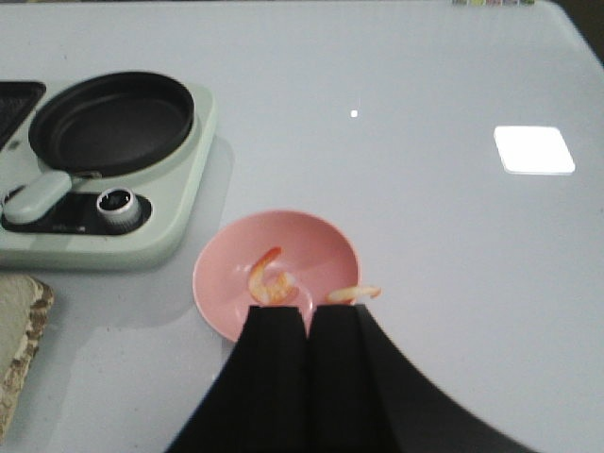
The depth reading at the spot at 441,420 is 73 mm.
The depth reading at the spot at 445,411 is 76 mm.
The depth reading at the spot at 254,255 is 430 mm.
